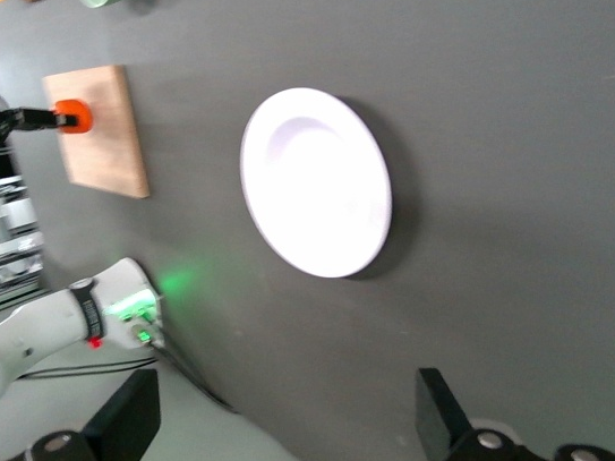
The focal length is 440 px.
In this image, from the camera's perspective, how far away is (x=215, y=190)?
67.6cm

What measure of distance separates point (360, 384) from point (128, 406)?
50.1 cm

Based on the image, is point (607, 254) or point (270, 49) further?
point (270, 49)

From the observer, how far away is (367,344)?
557 millimetres

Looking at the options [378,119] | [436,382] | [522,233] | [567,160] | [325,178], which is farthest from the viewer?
[325,178]

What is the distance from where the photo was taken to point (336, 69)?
46.3 cm

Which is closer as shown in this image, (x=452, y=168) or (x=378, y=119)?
(x=452, y=168)

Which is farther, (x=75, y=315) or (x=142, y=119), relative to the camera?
(x=75, y=315)

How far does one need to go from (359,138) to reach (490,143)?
0.120 meters

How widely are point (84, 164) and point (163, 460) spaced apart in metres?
0.627

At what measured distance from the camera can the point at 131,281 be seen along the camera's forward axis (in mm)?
924

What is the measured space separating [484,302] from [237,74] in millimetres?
403

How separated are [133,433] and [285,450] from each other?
0.728m

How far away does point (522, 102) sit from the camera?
0.353 m

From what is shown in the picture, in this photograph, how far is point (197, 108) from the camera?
0.642 m

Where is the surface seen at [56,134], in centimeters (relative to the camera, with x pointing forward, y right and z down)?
(104.1, -60.1, -23.1)

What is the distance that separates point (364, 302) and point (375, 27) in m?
0.309

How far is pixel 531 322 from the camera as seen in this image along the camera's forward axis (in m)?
0.405

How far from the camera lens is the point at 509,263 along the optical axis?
402mm

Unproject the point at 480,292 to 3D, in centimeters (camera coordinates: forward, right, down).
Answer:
(43.1, 17.1, 6.1)

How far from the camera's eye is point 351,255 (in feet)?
1.595

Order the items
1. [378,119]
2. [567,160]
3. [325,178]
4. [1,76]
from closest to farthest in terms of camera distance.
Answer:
[567,160] → [378,119] → [325,178] → [1,76]

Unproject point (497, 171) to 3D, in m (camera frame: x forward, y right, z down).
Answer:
(0.384, 0.167, -0.052)
